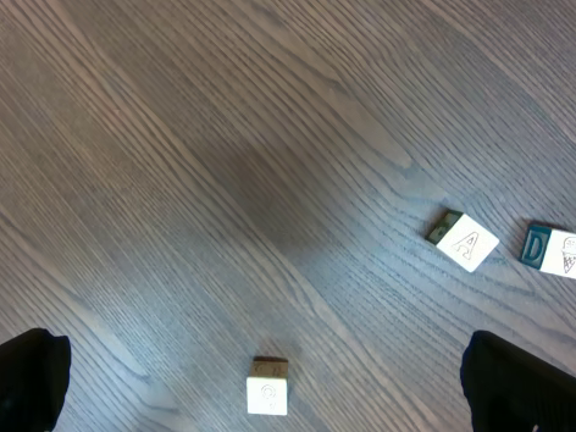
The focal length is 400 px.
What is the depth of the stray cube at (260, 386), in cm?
30.8
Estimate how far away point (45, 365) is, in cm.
8.8
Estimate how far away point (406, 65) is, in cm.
29.2
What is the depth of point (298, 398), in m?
0.328
